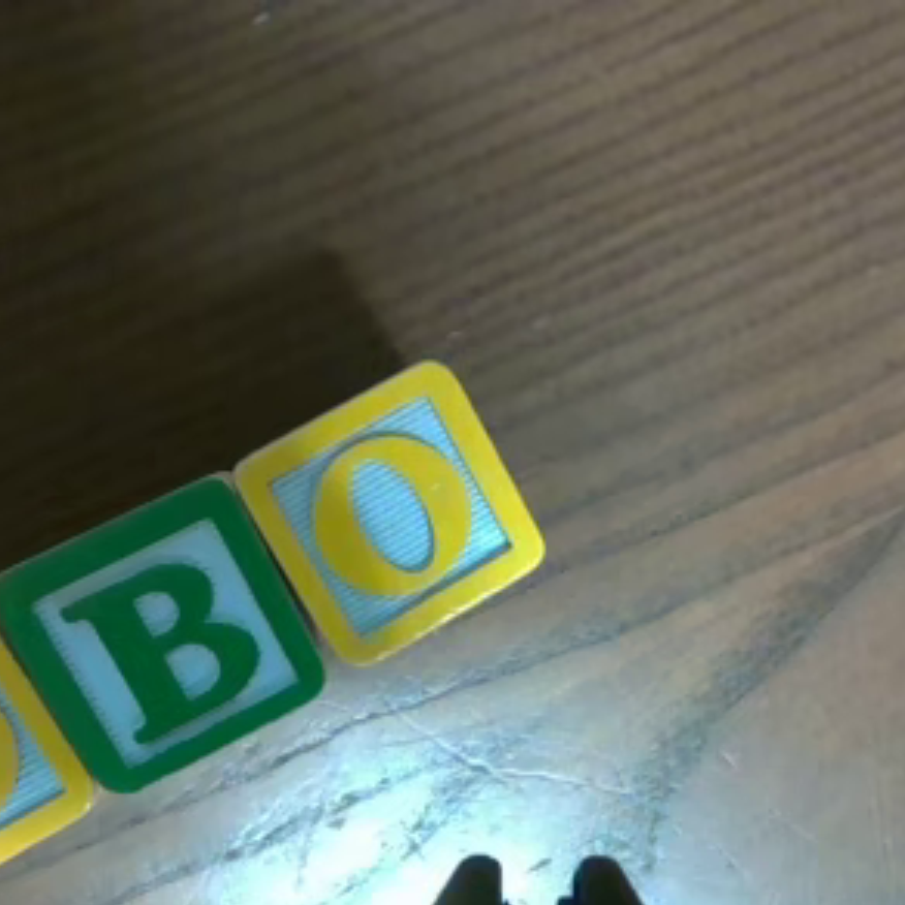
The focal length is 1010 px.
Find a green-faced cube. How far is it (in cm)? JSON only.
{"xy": [153, 624], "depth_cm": 11.9}
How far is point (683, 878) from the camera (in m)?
0.173
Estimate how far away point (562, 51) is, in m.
0.153
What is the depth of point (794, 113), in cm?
16.4
